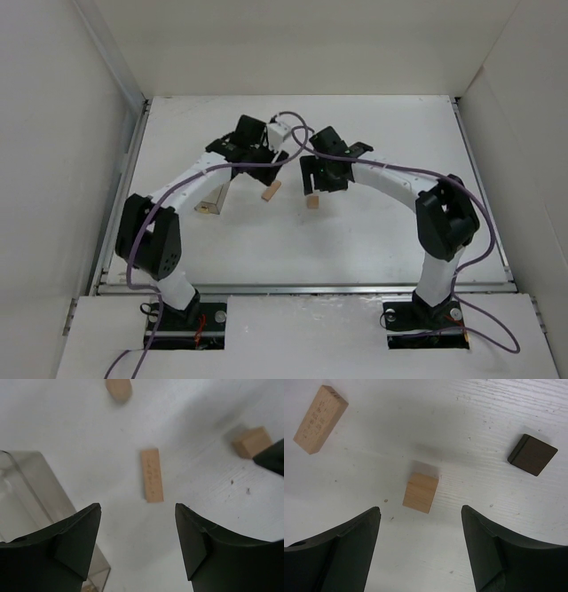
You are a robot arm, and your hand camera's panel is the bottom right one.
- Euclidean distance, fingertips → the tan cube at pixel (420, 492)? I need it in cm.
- 3.3 centimeters
